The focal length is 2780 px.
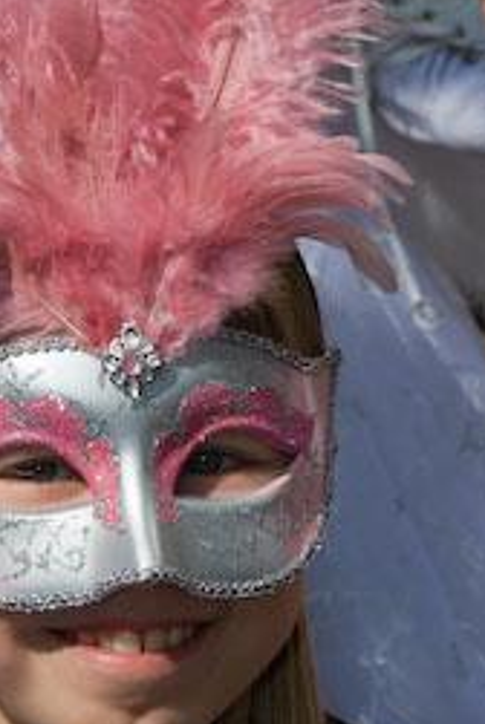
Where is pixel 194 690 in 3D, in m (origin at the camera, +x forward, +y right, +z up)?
(1.35, -0.02, -0.16)

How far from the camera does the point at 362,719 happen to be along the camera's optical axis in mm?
1773

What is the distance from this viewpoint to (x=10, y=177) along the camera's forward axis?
1309 millimetres

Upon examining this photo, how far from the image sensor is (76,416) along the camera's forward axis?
1.30 metres

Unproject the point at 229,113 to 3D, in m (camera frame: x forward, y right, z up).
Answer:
(1.33, -0.01, 0.12)

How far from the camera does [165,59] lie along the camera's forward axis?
1339mm

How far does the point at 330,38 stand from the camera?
55.4 inches

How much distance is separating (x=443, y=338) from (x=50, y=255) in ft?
2.41

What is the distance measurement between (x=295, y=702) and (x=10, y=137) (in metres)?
0.35

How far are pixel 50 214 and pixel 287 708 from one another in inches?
12.7

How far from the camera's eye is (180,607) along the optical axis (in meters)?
1.33

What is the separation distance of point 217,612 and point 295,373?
0.12m

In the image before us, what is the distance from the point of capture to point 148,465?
51.1 inches

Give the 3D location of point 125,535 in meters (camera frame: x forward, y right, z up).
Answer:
(1.29, -0.05, -0.08)

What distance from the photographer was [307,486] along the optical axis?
136 cm

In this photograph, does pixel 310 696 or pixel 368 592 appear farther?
pixel 368 592

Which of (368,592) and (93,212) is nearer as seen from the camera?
(93,212)

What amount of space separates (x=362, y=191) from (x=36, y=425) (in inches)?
7.8

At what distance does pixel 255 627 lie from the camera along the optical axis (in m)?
1.37

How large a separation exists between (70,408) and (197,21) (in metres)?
0.20
